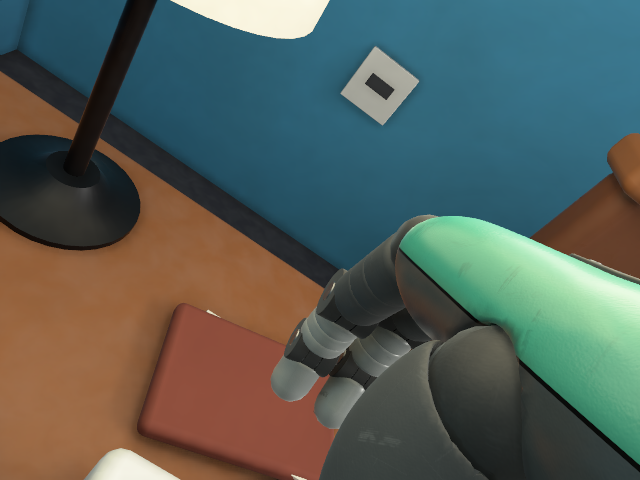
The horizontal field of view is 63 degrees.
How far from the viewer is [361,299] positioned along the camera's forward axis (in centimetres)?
18.5

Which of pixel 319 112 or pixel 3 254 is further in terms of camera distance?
pixel 319 112

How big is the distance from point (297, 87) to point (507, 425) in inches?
61.73

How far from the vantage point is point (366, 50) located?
57.80 inches

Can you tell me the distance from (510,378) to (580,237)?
0.761 m

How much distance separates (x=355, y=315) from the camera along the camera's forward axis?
0.194 meters

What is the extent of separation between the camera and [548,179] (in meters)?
1.567

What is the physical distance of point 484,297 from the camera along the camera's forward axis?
0.104m

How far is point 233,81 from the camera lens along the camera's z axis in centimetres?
160.3

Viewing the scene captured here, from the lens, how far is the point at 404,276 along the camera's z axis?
14.1cm

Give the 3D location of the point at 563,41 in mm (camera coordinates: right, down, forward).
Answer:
(634, -517, 1351)

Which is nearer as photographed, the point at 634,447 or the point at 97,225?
the point at 634,447

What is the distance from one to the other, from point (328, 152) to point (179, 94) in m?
0.513

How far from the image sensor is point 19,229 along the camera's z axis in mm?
557

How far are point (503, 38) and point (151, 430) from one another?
4.299ft

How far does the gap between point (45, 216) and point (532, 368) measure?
1.969ft

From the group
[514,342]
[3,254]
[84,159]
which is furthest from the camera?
[84,159]

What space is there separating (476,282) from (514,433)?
33mm

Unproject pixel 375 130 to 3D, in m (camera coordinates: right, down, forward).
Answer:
(0.171, -0.337, 1.596)

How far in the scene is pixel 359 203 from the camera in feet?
5.749

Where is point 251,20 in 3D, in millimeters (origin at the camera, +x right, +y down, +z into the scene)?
(-50, -160, 379)

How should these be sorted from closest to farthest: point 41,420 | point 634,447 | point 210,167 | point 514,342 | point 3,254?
point 634,447 → point 514,342 → point 41,420 → point 3,254 → point 210,167
